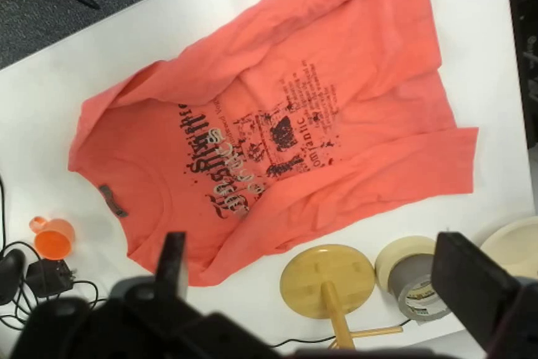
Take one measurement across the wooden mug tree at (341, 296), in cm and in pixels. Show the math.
Actual size ≈ 14.3 cm
Endpoints: (303, 315), (375, 280)
Size in the image = √((375 − 303)² + (315 − 280)²) = 80 px
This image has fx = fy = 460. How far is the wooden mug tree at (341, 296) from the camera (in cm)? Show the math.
Depth = focal length × actual size / size in the image = 460 × 14.3 / 80 = 82.2 cm
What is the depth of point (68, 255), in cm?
78.0
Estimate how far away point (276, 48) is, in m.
0.607
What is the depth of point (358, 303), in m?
0.813
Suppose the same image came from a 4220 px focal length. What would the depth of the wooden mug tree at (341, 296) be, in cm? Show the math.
Depth = focal length × actual size / size in the image = 4220 × 14.3 / 80 = 754.3 cm
